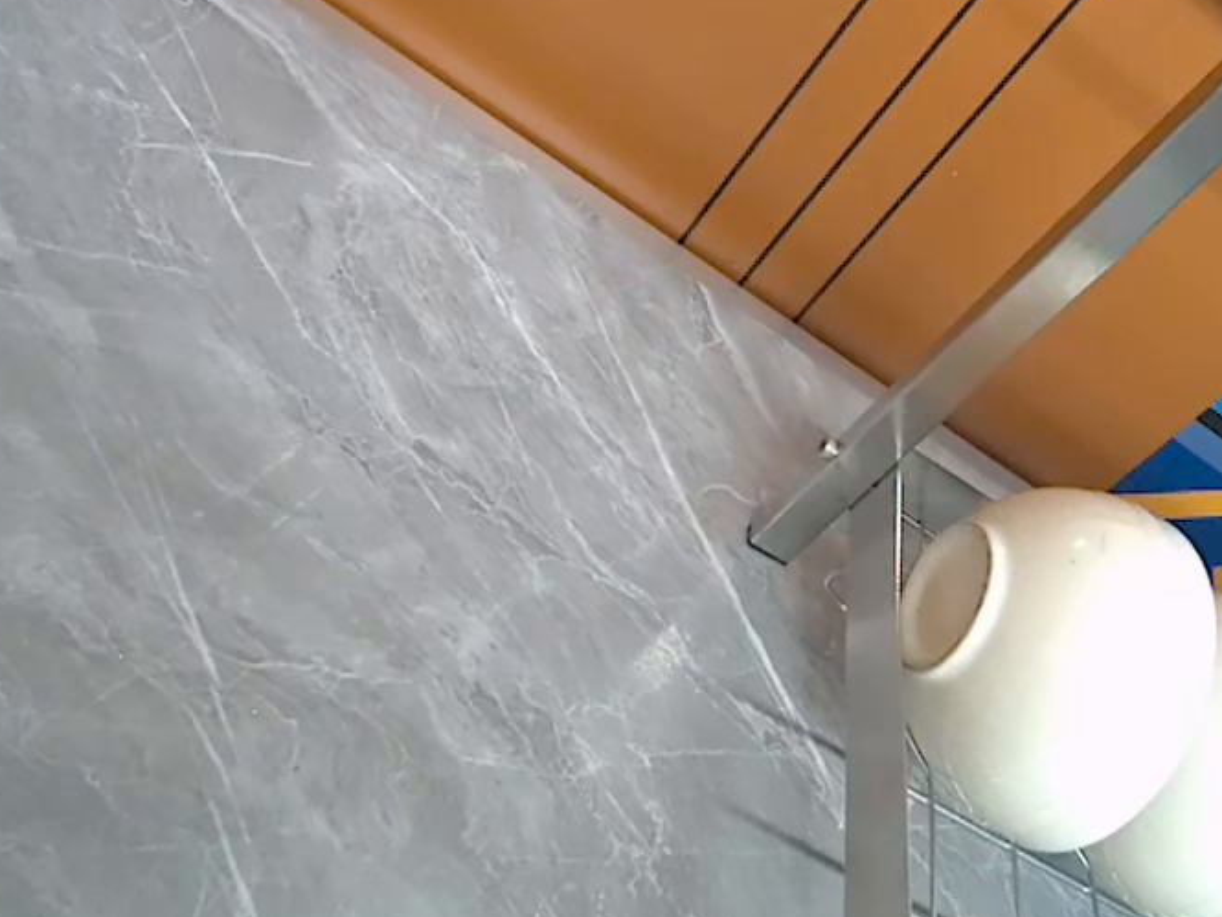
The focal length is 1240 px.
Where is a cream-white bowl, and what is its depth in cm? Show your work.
Location: (1053, 607)
Endpoints: (903, 669), (1210, 669)
Size in pixels = 1210 - 903 = 307 px
Real size ≈ 9.2 cm
Distance = focal length * real size / size in pixels = 1240 * 9.2 / 307 = 37.2 cm
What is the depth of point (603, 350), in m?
0.510
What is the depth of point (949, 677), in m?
0.389
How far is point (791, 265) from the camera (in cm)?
62.5
